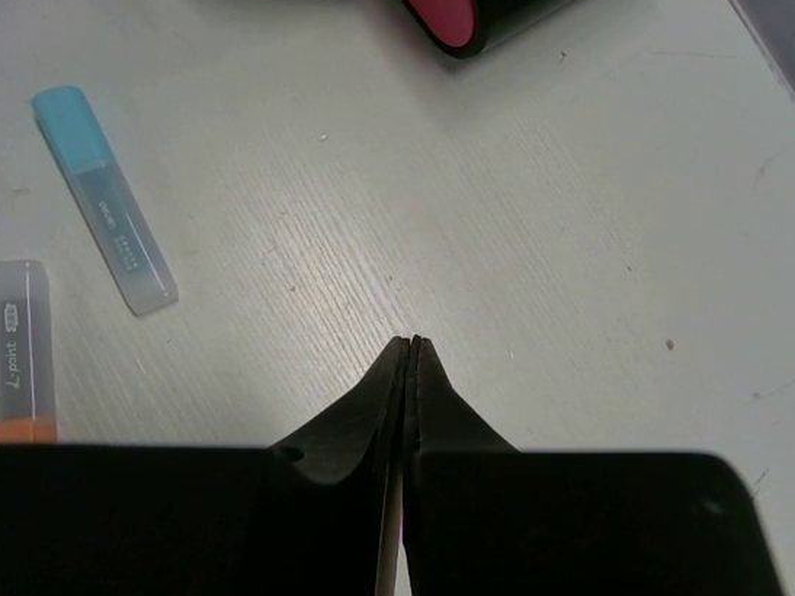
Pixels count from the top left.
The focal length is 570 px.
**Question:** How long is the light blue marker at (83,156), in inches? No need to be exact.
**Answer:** About 5in.

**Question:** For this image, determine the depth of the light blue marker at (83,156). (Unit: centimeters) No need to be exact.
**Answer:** About 27cm.

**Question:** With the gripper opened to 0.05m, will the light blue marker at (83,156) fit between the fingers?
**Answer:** Yes.

